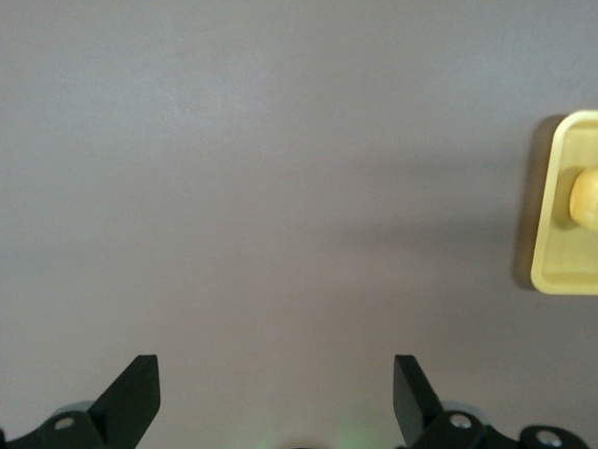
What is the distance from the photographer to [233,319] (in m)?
0.64

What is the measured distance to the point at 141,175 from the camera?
23.33 inches

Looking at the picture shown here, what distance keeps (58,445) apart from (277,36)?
0.54 meters

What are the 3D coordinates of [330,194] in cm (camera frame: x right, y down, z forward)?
(4.6, -4.4, 58.7)

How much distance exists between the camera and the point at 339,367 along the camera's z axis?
2.140 feet

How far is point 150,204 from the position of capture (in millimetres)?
602

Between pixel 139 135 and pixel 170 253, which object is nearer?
pixel 139 135

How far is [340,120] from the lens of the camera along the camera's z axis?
56.2 centimetres

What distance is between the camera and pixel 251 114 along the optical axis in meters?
0.56

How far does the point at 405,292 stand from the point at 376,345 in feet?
0.33

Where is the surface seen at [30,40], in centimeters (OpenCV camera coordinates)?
(-37.2, -25.4, 55.5)

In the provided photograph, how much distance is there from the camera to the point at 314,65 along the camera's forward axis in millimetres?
547

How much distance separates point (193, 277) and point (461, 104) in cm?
46.8

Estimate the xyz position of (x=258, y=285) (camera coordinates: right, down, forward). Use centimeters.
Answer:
(-6.4, 9.5, 62.5)

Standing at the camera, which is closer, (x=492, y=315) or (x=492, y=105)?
(x=492, y=105)

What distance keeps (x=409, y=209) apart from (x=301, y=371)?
0.32m

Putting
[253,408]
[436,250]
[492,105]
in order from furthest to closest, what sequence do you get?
1. [253,408]
2. [436,250]
3. [492,105]

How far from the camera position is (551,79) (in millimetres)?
538

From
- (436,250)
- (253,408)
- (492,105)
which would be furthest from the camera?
(253,408)

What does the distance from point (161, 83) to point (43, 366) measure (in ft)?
1.70

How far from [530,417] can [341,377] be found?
0.33 meters

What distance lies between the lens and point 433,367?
2.118 feet

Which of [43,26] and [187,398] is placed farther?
[187,398]
